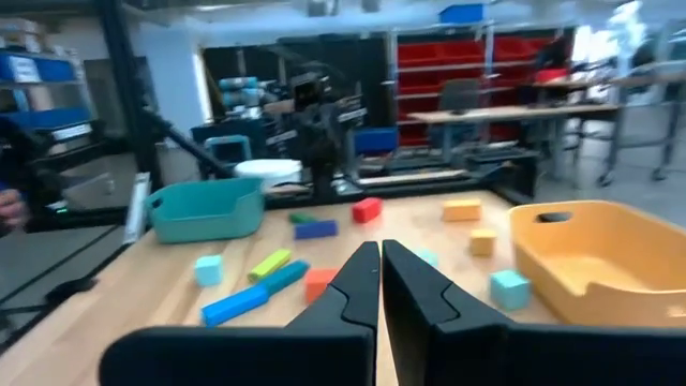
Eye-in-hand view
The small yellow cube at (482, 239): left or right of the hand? Right
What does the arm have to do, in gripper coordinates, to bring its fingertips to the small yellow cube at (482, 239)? Right by 7.3 inches, down by 6.9 inches, forward by 13.6 inches
